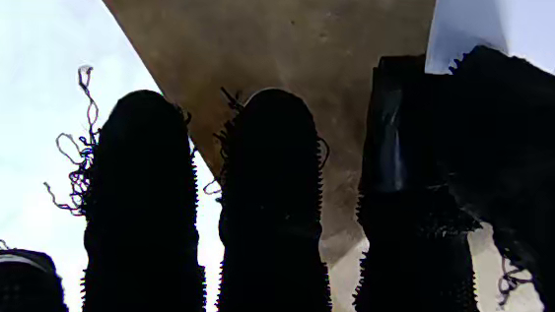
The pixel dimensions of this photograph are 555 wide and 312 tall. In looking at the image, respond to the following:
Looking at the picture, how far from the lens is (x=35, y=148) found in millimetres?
452

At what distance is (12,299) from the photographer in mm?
85

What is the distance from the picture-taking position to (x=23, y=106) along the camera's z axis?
44.1 centimetres

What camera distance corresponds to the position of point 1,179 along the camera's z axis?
451 millimetres

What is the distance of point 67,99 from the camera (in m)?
0.450
